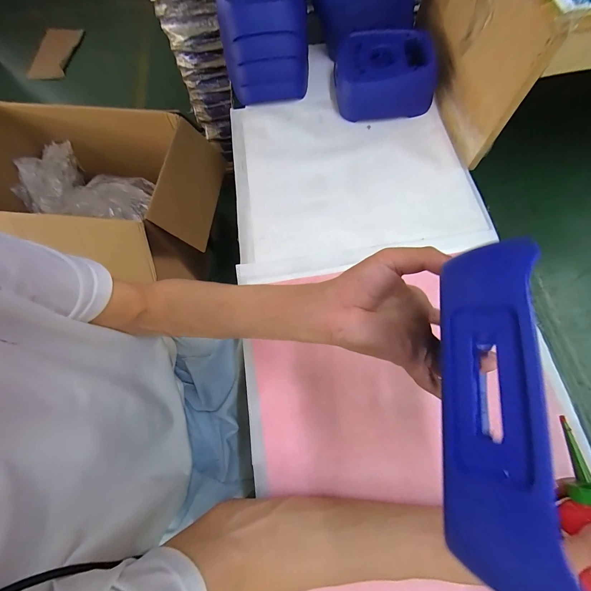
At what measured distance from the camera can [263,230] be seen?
0.452 metres

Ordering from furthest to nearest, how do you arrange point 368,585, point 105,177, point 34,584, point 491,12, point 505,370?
1. point 105,177
2. point 491,12
3. point 368,585
4. point 34,584
5. point 505,370

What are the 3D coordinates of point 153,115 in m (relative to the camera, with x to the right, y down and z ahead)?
(-0.454, -0.576, 0.895)

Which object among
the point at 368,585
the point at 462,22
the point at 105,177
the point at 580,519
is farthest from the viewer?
the point at 105,177

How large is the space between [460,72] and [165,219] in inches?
33.90

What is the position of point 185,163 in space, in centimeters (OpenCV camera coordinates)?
(-36.1, -43.4, 91.8)

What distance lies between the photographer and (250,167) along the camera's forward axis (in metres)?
0.488

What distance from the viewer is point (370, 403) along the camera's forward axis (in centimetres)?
35.9

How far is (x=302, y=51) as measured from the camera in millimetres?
520

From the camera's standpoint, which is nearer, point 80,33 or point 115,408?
point 115,408

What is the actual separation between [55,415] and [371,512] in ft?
1.031

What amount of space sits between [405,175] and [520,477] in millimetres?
480

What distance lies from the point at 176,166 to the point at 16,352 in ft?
2.816

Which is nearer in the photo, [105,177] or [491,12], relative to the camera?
[491,12]

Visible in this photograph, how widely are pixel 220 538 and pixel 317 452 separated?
0.129 m

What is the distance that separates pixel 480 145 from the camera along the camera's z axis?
1.474 ft

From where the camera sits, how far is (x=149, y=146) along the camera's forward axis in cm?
100.8

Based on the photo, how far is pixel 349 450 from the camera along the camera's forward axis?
336 millimetres

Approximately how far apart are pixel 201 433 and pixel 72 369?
28.5 centimetres

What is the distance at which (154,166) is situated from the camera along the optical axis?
1.087 metres

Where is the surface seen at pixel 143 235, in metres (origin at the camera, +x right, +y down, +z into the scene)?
(-0.415, -0.164, 0.764)

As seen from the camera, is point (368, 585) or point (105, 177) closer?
point (368, 585)

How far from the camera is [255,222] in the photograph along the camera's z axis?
45.4 centimetres
